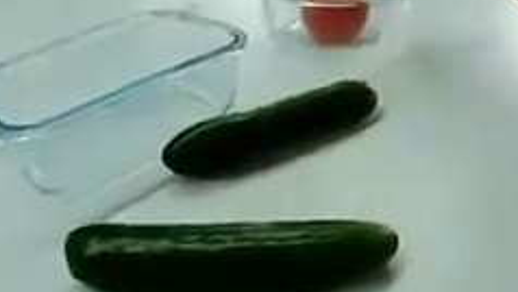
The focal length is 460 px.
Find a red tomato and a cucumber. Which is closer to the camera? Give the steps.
Red tomato: pixel (336, 25), depth ≈ 44.2 cm
Cucumber: pixel (236, 142), depth ≈ 28.1 cm
Depths: 28.1 < 44.2
Answer: cucumber
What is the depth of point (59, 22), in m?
0.593
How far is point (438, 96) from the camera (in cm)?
37.7
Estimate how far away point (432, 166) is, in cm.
29.1
